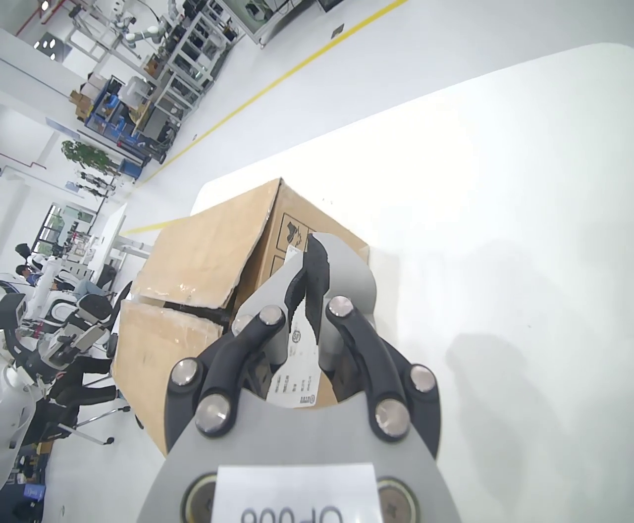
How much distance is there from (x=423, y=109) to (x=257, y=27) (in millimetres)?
3786

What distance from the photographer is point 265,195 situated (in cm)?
19.6

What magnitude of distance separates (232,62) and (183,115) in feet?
4.76

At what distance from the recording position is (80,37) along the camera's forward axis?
362.5cm

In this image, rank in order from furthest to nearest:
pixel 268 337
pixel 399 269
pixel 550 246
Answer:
pixel 399 269 > pixel 550 246 > pixel 268 337

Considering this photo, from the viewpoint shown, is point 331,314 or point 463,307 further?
point 463,307

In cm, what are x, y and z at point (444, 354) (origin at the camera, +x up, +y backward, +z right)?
(-9.0, -20.2, 11.9)

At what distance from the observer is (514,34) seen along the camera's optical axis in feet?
2.95

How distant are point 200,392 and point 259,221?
0.14 m

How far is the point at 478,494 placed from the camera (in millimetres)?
153

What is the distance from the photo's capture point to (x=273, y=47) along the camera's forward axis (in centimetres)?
275.4

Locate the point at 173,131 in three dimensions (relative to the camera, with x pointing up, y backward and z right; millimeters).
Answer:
(2295, -4388, -2574)

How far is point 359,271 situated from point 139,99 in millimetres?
5651

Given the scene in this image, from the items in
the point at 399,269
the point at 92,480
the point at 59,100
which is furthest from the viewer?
the point at 59,100

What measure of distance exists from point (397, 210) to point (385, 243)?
0.152 feet

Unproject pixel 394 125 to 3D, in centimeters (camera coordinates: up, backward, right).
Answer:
(19.2, -34.9, 12.8)

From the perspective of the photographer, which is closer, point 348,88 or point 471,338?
point 471,338

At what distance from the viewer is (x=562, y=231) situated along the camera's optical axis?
18.2cm

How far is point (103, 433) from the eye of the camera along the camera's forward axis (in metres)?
2.14

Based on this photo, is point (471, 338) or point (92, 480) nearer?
point (471, 338)

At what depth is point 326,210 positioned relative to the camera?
37.9 cm

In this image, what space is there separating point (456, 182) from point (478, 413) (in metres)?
0.22

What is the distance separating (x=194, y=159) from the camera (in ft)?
10.61
